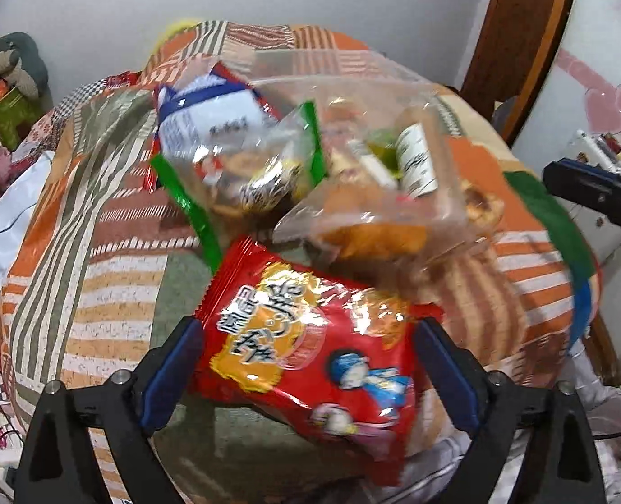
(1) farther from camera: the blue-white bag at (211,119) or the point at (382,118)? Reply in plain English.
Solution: I'd go with the point at (382,118).
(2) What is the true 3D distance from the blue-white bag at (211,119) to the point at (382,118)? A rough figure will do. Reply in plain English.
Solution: It comes to 7 inches.
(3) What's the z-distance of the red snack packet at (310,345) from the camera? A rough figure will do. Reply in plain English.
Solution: The red snack packet at (310,345) sits about 4 inches away.
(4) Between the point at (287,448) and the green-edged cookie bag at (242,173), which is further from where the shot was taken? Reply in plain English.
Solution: The more distant is the green-edged cookie bag at (242,173).
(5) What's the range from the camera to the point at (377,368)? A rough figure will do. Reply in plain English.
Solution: Close to 4 inches.
